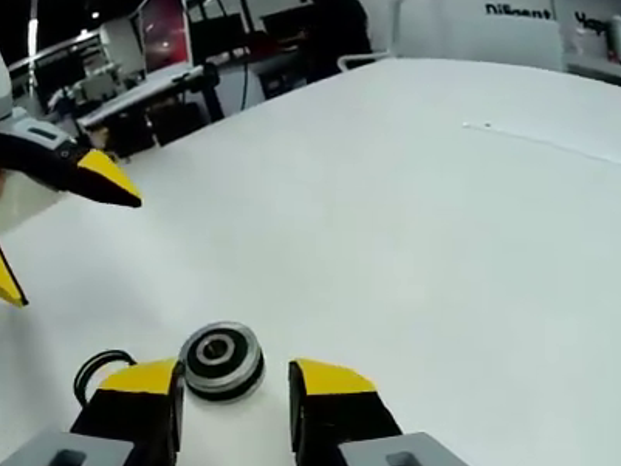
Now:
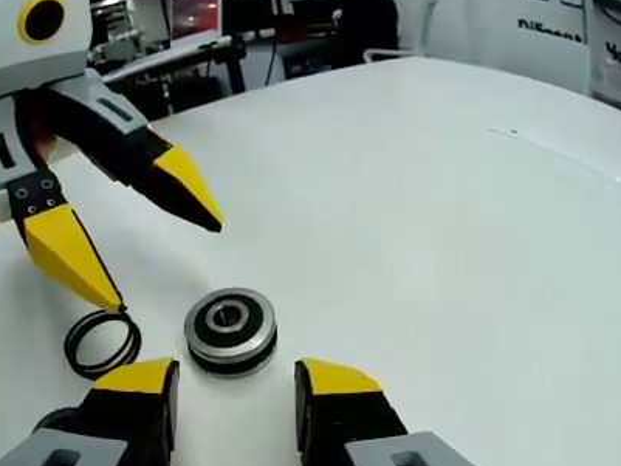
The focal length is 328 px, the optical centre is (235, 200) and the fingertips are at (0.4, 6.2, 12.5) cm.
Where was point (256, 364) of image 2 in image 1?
[245, 389]
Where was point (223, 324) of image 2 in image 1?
[213, 356]
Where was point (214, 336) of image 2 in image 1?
[205, 369]
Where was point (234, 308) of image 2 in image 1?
[221, 341]
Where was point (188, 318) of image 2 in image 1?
[181, 354]
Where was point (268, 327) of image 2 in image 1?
[254, 355]
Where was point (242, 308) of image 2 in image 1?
[228, 341]
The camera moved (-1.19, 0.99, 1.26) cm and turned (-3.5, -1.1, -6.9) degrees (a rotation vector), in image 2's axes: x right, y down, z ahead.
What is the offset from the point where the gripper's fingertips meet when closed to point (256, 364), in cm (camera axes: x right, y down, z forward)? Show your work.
Match in image 1: (245, 389)
Lens distortion: too large to triangulate
Estimated depth ≈ 13.1 cm
Right of the camera ≈ 0.9 cm
Down from the camera ≈ 7.2 cm
Offset = (right, down, depth) − fingertips = (0.9, 7.2, 13.1) − (0.4, 6.2, 12.5) = (0.5, 1.0, 0.6) cm
Between the fingers? maybe
